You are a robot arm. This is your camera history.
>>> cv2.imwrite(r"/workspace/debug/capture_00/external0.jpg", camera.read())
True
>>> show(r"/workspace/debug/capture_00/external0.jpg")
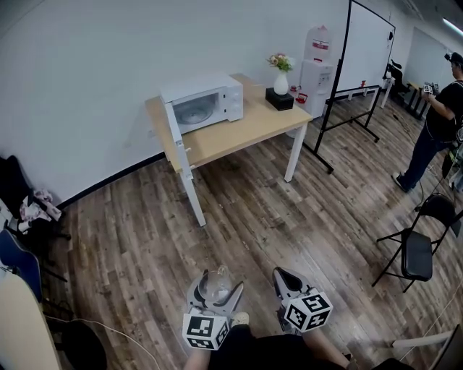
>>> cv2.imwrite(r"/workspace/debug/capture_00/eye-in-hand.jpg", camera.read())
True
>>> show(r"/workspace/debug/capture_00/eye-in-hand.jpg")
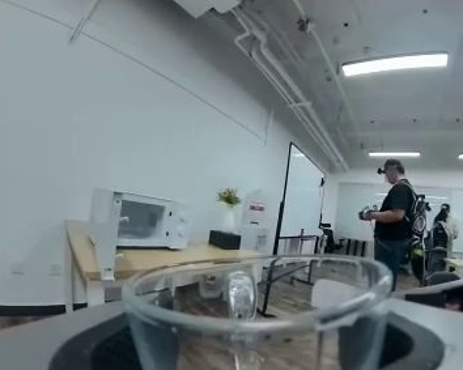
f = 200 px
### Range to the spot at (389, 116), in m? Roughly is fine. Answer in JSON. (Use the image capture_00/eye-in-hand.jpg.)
{"result_m": 3.8}

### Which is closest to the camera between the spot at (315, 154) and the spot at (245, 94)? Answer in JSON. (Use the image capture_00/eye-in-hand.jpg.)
{"result": "spot at (245, 94)"}

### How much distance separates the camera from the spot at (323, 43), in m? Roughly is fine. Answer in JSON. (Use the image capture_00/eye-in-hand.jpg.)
{"result_m": 2.5}

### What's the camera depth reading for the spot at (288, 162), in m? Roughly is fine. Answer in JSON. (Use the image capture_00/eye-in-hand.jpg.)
{"result_m": 1.8}

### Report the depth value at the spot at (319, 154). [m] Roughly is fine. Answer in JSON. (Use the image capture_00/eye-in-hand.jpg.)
{"result_m": 5.1}

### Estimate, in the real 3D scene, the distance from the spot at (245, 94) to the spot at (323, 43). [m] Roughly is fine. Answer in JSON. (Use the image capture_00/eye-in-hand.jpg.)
{"result_m": 1.5}

